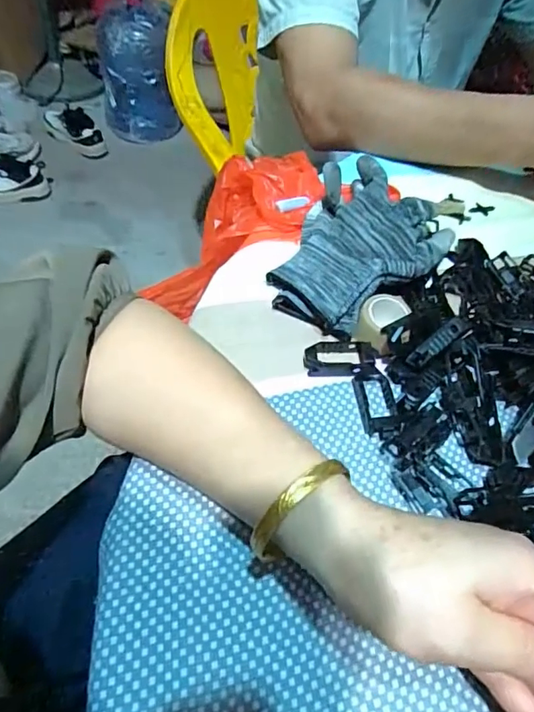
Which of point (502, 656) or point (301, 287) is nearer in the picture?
point (502, 656)

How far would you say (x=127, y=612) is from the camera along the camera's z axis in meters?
0.247

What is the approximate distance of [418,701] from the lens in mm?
225

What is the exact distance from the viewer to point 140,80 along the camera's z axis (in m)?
1.983

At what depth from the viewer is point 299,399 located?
0.323 m

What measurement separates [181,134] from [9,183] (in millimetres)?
642

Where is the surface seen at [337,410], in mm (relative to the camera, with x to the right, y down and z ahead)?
(47, 35, 320)

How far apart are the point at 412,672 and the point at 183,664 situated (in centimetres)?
10.5

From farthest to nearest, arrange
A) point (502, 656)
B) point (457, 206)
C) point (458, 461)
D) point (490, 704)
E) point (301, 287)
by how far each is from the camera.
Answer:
1. point (457, 206)
2. point (301, 287)
3. point (458, 461)
4. point (490, 704)
5. point (502, 656)

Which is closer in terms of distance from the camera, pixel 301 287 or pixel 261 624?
pixel 261 624

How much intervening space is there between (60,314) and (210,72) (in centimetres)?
199.5

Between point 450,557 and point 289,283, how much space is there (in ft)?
0.756

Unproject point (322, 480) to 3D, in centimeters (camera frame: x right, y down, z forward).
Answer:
(2.4, 5.2, 21.1)

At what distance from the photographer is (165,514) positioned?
27.7 centimetres

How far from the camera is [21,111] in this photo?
2.127 m

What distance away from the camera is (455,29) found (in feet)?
2.291

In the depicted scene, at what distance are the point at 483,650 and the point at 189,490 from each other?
168 mm

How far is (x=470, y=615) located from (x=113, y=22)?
2.250 metres

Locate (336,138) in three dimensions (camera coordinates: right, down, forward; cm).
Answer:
(8.1, -24.7, 55.8)

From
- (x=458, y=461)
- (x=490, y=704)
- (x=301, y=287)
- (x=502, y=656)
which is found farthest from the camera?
(x=301, y=287)

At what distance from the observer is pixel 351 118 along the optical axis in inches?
20.72

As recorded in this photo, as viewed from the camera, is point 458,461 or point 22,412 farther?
point 458,461

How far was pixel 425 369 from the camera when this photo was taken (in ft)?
1.060
